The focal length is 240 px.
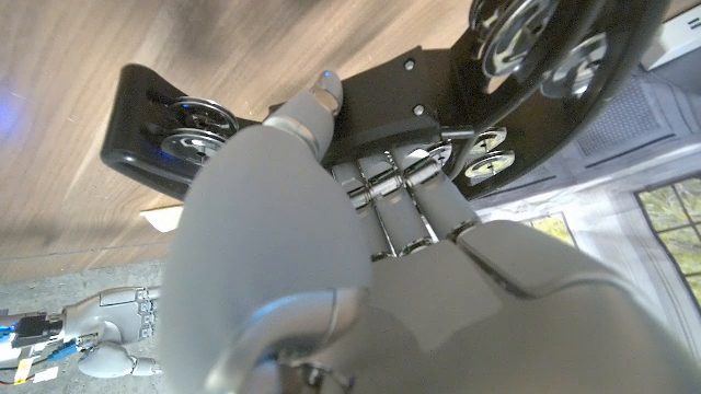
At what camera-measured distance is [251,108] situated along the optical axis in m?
0.290

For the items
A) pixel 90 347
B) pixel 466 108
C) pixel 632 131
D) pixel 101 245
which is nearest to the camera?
pixel 466 108

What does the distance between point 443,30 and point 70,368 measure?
1060 millimetres

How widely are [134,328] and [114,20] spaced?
45.8 centimetres

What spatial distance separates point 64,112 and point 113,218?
11.83 inches

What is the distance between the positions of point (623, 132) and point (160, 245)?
1.109 meters

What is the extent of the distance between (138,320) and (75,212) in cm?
19.2

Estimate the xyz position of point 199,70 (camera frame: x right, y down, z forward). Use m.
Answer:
(-0.133, -0.112, 0.223)

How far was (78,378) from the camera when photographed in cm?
63.6

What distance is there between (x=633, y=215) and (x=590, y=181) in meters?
0.084

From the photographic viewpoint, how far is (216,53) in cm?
21.2

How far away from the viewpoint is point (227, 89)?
252 millimetres

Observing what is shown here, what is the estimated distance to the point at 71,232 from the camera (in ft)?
1.483

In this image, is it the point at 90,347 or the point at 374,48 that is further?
the point at 90,347

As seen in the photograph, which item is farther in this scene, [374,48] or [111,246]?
[111,246]

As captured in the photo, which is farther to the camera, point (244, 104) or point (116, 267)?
point (116, 267)

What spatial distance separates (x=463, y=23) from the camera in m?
0.270

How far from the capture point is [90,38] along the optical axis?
6.87 inches

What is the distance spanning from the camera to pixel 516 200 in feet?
1.750

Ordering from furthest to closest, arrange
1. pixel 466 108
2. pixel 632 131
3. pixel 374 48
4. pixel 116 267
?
1. pixel 116 267
2. pixel 632 131
3. pixel 374 48
4. pixel 466 108

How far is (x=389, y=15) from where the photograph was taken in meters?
0.231

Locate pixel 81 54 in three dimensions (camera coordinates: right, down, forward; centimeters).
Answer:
(-19.6, -10.2, 18.2)

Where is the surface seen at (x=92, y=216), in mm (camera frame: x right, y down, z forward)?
(-432, 20, 416)
